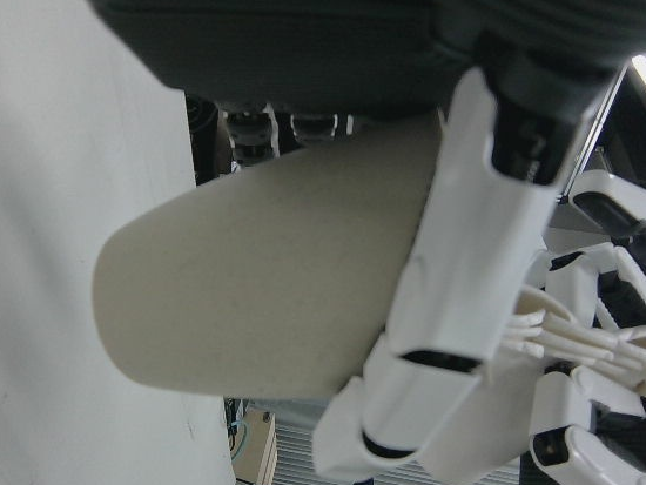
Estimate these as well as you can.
* **distance from the point at [27, 98] to the beige cup at [264, 302]:** 31.8 cm
* **camera distance difference the point at [92, 453] vs the beige cup at [264, 302]:** 39.9 cm
* **less depth (the point at [119, 417] vs the point at [163, 345]):** The point at [163, 345]
